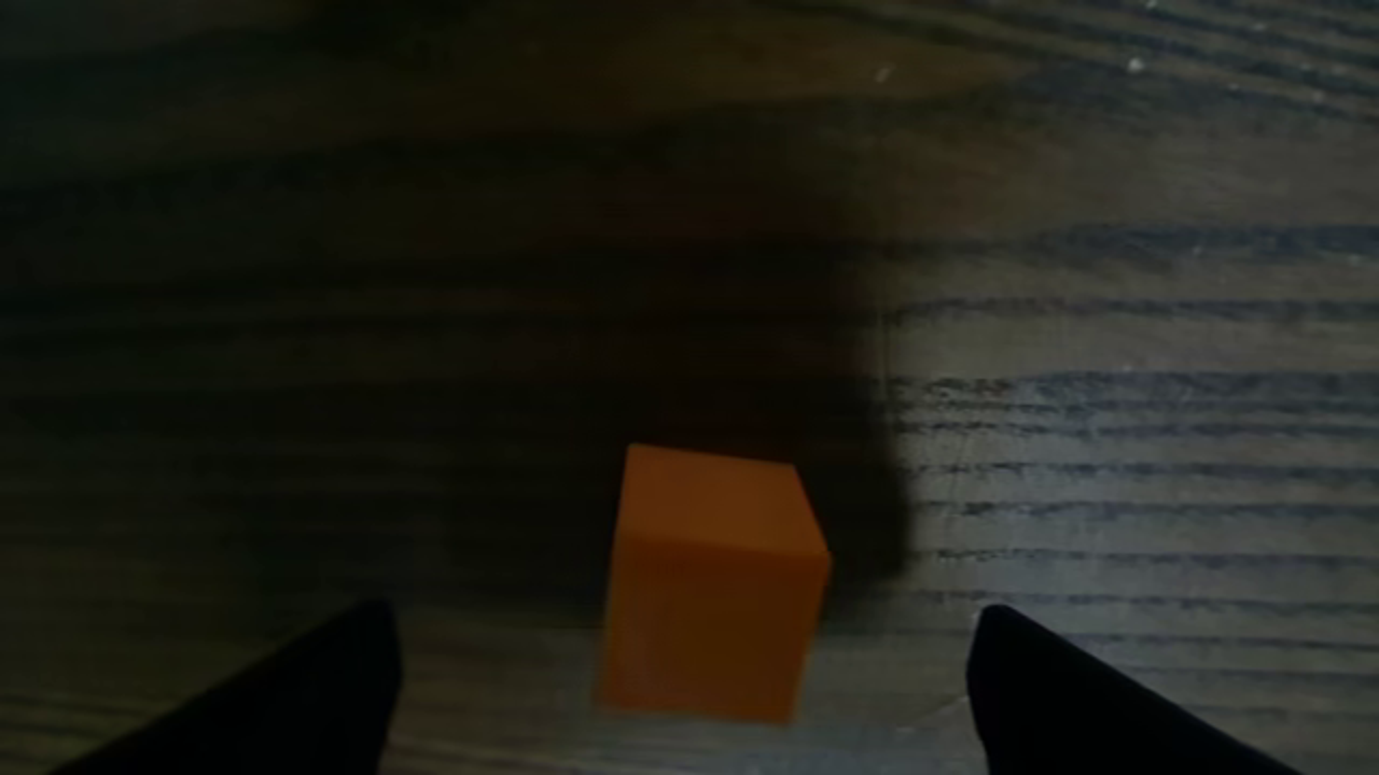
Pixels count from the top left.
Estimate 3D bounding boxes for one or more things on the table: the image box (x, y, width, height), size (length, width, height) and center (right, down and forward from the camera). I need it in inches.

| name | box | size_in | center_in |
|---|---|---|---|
| orange cube | [597, 446, 233, 277] | [1.0, 1.0, 1.0] | [0.1, 1.0, 3.8] |

